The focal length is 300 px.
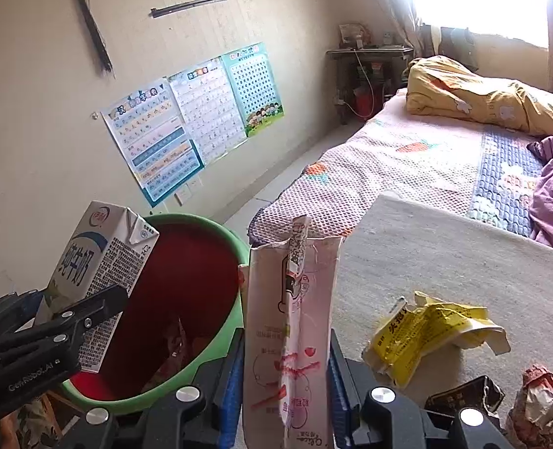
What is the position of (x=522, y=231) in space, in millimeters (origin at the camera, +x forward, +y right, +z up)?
(681, 740, 9)

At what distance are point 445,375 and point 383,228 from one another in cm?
18.8

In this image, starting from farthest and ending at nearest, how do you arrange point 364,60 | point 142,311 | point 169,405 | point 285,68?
point 364,60, point 285,68, point 142,311, point 169,405

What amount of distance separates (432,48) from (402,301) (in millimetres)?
2728

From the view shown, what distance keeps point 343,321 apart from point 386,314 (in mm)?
42

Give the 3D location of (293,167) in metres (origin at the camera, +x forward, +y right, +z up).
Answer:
(2.237, 0.129, 0.434)

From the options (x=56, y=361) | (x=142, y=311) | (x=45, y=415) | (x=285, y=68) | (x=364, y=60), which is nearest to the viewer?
(x=56, y=361)

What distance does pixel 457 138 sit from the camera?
1.149m

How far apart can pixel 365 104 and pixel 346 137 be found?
0.440m

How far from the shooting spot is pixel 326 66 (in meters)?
2.362

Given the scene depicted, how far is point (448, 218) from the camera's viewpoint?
32.8 cm

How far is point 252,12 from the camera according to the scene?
1629 mm

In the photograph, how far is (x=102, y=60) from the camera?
105.9 centimetres

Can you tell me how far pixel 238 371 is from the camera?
8.6cm

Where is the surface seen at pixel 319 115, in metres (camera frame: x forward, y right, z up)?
(2.436, 0.356, 0.941)

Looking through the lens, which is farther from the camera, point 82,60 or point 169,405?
point 82,60

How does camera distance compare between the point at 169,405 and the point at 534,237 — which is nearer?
the point at 169,405

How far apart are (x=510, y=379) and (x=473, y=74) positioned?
1874 millimetres

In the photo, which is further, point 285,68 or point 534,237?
point 285,68

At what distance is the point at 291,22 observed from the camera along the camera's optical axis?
191.2 centimetres

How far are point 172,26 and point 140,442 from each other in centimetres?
173.6

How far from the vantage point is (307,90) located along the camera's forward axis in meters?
2.249

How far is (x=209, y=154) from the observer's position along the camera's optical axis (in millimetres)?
1703
